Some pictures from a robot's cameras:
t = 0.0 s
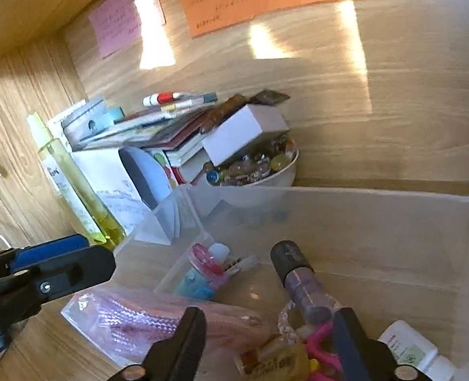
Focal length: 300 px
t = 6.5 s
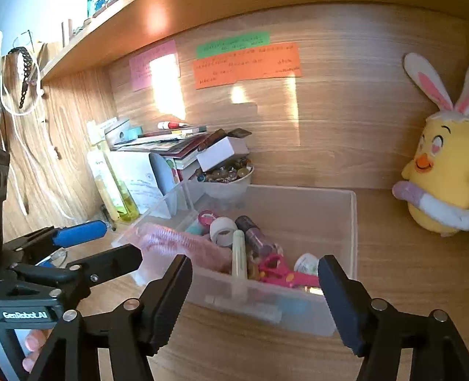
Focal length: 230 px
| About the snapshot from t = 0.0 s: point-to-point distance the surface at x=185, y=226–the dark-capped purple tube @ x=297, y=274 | 12.9 cm |
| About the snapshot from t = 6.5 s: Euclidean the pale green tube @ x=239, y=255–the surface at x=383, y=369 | 21.8 cm |
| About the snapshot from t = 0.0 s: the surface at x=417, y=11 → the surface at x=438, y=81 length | 7.6 cm |
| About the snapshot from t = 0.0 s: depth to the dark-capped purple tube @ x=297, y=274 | 19.9 cm |
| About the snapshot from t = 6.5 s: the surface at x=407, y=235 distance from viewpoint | 25.4 cm |
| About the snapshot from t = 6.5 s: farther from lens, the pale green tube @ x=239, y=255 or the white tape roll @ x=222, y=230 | The white tape roll |
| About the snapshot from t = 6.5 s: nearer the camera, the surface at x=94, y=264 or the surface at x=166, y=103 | The surface at x=94, y=264 |
